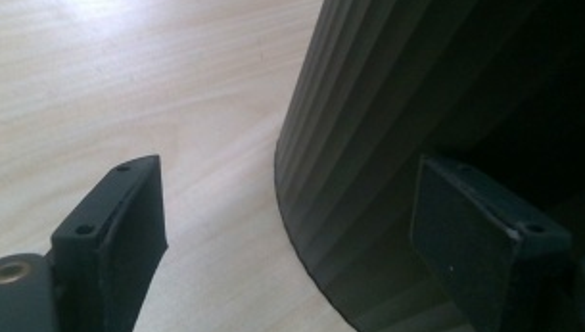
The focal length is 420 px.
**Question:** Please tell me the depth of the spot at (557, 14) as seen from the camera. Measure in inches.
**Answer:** 2.6 inches

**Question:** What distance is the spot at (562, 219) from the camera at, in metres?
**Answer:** 0.083 metres

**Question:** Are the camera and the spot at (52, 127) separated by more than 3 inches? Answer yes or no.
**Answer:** yes

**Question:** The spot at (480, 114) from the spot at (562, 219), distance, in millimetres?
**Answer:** 25 millimetres

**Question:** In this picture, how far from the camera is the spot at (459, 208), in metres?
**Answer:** 0.081 metres

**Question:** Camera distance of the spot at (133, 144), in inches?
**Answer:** 7.8 inches

